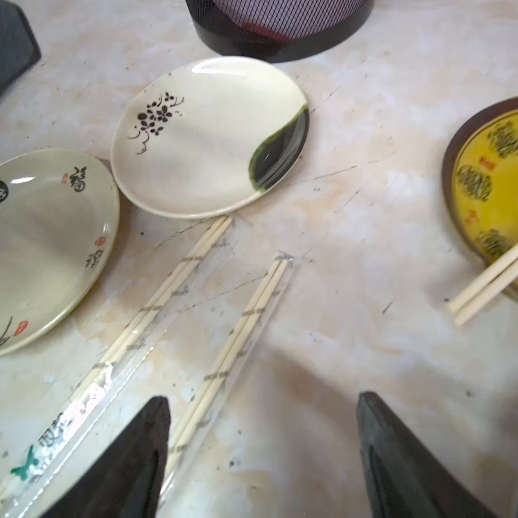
### Tell me the distance from the camera to the white plate at (11, 256).
0.212 metres

### Where's the white plate at (11, 256) relative to the claw, left or right?
left

